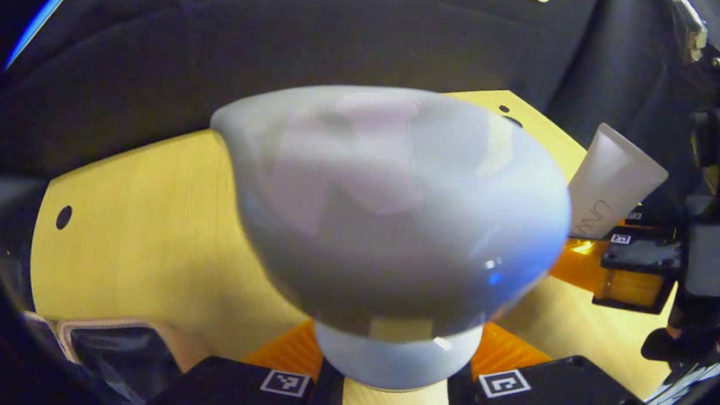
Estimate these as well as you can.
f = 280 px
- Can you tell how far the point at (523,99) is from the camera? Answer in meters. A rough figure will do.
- 0.62 m.
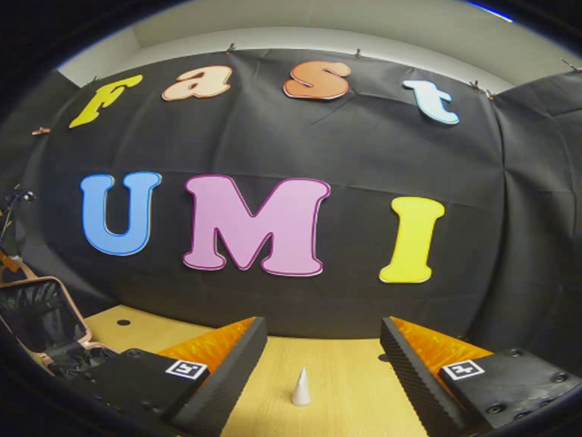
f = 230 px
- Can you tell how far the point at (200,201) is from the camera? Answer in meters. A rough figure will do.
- 0.58 m.
